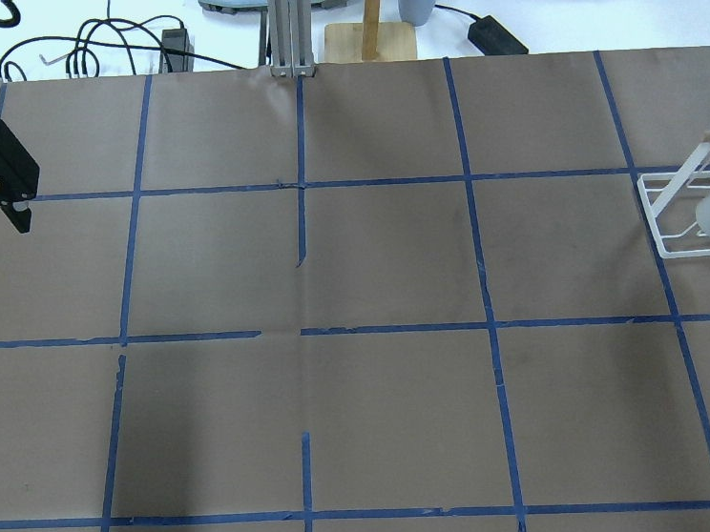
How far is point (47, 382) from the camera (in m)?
0.87
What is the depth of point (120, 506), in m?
0.80
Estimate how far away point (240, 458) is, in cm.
82.0
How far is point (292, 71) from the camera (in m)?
1.05
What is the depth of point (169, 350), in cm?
88.4
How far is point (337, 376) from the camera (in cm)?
85.6
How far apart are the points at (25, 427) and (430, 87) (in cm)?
77.9
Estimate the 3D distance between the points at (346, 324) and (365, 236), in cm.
13.9
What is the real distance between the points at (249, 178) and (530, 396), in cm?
50.2
